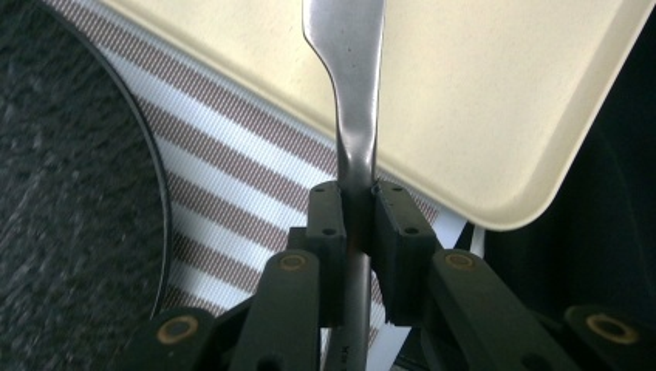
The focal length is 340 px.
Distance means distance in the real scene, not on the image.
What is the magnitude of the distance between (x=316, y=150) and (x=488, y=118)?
9.2 centimetres

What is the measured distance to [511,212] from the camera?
0.173 metres

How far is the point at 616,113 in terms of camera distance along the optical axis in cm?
19.0

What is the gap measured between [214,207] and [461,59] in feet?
0.476

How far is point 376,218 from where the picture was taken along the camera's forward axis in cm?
8.8

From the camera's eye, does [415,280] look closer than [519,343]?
No

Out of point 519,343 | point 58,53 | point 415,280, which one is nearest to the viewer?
point 519,343

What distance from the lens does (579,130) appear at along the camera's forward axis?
17.0 centimetres

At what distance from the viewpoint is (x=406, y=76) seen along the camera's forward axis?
0.168m

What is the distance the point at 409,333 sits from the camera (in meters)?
0.178

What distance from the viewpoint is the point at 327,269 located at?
0.073 metres

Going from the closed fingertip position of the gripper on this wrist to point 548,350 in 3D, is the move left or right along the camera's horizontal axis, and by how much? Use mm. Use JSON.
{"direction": "right", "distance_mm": 21}

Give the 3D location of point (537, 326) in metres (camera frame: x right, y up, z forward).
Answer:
(0.032, -0.021, 0.051)

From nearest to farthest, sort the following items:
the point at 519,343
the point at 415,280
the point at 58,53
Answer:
the point at 519,343, the point at 415,280, the point at 58,53

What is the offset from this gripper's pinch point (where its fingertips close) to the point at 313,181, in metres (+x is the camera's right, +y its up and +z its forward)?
(-0.017, 0.009, 0.053)

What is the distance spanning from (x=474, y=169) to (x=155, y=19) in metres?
0.169

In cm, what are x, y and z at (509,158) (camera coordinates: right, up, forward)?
(9.6, 1.5, 17.7)

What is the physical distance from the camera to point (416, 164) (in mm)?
169

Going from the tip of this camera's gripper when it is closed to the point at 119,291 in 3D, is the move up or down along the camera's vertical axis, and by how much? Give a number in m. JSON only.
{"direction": "down", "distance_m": 0.038}

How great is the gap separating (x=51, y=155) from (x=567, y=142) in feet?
0.806

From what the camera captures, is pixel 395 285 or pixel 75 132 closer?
pixel 395 285

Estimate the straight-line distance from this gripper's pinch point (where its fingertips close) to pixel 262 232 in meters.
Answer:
0.068

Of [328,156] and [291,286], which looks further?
[328,156]

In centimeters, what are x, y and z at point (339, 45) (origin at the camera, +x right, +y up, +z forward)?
(0.3, 3.6, 8.5)

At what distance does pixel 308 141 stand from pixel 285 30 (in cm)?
5.4

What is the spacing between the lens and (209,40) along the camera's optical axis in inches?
6.02

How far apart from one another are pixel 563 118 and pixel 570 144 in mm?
17
